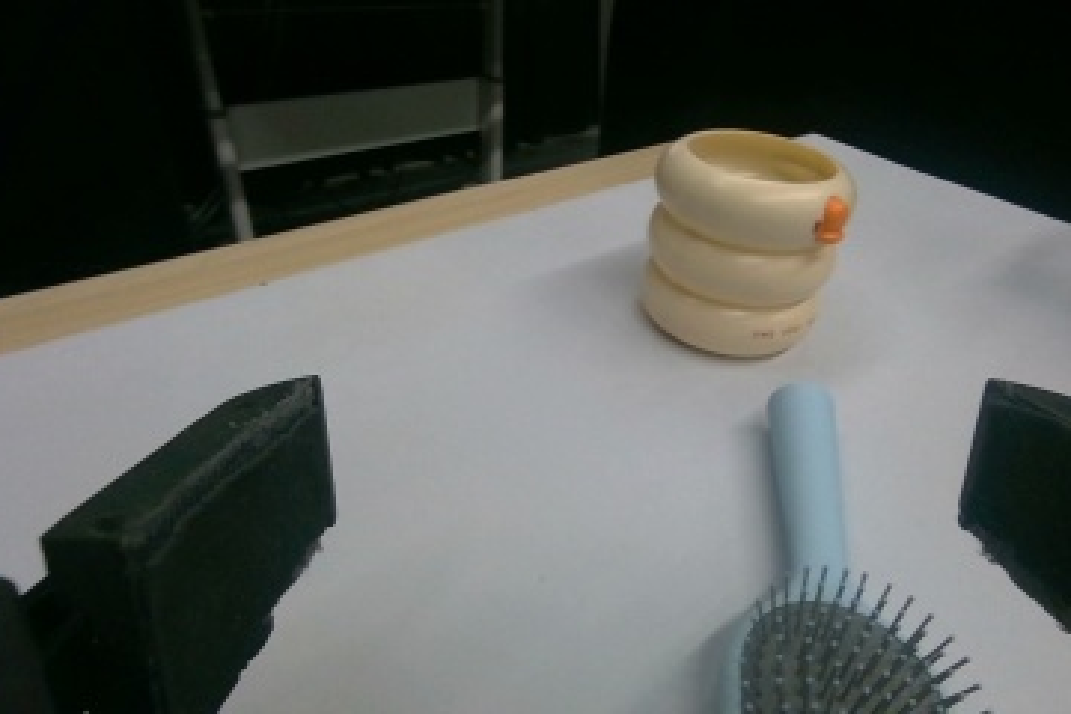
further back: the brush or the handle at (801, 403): The handle
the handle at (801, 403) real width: 1.0 in
